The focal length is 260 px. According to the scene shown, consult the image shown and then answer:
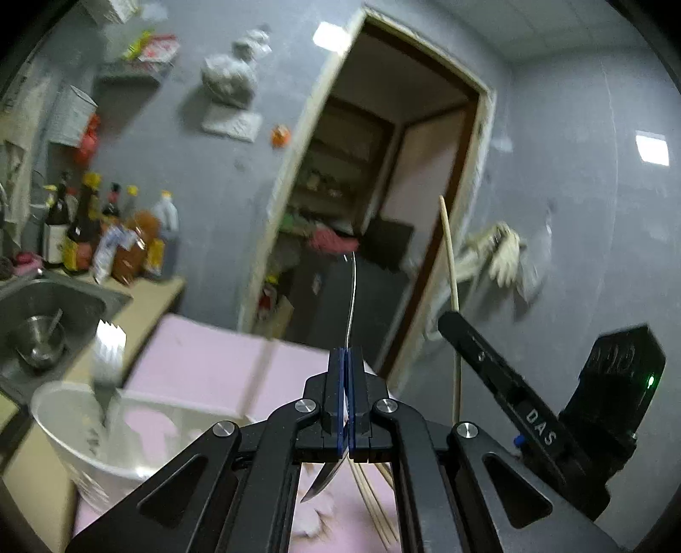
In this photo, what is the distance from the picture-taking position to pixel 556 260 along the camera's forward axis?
666 mm

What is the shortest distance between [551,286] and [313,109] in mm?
980

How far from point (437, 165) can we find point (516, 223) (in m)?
0.765

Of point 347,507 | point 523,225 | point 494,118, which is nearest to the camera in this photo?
point 347,507

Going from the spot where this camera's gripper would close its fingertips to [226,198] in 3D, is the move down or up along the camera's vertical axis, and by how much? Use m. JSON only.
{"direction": "up", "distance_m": 0.301}

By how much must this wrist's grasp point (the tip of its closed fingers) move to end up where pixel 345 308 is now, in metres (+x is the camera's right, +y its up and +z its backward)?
(0.019, -0.073, -1.211)

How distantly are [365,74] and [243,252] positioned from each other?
6.074 feet

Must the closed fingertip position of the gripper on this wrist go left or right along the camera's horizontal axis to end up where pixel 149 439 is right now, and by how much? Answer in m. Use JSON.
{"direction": "left", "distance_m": 0.227}

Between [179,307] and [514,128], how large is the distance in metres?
1.569

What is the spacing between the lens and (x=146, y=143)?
1.766ft

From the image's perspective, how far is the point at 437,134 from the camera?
145.0 centimetres

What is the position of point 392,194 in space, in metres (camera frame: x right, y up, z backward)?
(0.380, 0.708, -1.879)

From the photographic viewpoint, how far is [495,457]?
2.00 inches

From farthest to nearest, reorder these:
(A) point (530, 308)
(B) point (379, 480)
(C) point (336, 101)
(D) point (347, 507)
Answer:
(C) point (336, 101)
(A) point (530, 308)
(B) point (379, 480)
(D) point (347, 507)

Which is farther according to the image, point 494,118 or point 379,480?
point 494,118

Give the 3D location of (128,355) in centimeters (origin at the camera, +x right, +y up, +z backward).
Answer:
(-34.9, -11.2, -30.8)

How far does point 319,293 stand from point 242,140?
0.832 m

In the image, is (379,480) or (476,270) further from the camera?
(476,270)

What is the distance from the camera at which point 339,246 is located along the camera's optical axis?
1879mm

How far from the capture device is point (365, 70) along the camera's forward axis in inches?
59.52

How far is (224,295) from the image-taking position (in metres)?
0.783

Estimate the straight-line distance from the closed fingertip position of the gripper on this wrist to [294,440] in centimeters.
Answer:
6.8

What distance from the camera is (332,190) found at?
206.4 centimetres

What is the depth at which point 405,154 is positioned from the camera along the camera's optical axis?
1793 millimetres

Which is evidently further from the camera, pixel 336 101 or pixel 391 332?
pixel 336 101

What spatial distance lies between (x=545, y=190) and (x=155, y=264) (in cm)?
133.1

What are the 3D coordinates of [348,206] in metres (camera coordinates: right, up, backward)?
(0.052, 0.687, -2.144)
